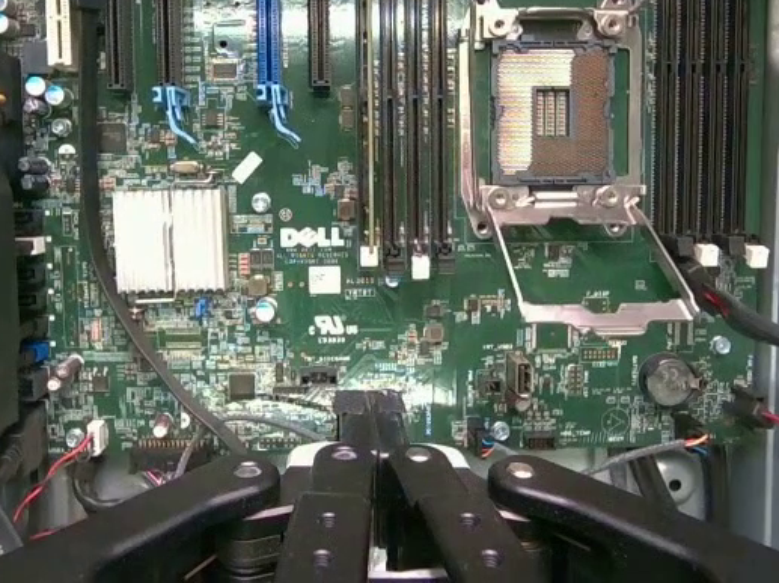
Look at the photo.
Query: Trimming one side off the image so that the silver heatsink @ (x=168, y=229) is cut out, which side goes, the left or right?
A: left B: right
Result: A: left
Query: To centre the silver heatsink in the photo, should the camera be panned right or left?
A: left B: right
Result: A: left
